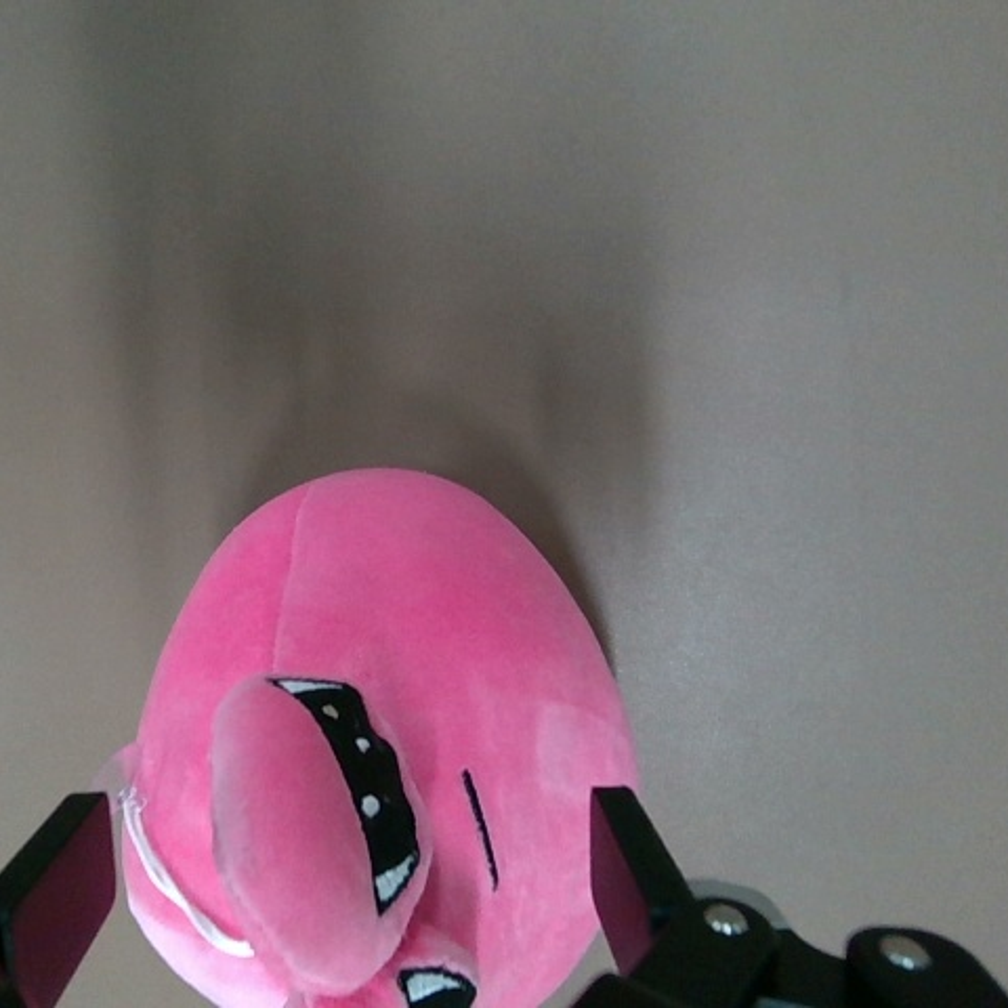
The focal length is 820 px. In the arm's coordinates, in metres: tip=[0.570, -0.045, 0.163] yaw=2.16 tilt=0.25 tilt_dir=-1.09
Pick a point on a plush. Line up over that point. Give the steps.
Plush: at (381, 673)
Spot straight below the gripper: (352, 803)
Gap right in the picture ≈ -0.004 m
Gap up in the picture ≈ 0.015 m
Picture right, in the arm's axes = (cos(yaw), sin(yaw)) = (cos(2.16), sin(2.16)) = (-0.556, 0.831)
Picture up, in the arm's axes = (-sin(yaw), cos(yaw)) = (-0.831, -0.556)
Move = gap right × picture right + gap up × picture up = -0.004 × (-0.556, 0.831) + 0.015 × (-0.831, -0.556) = (-0.010, -0.012) m
New position = tip + move = (0.570, -0.045) + (-0.010, -0.012) = (0.560, -0.057) m
Length of the move = √((-0.010)² + (-0.012)²) = 0.016 m
Lined up before the move (within 0.02 m)? 0.016 < 0.02, so yes
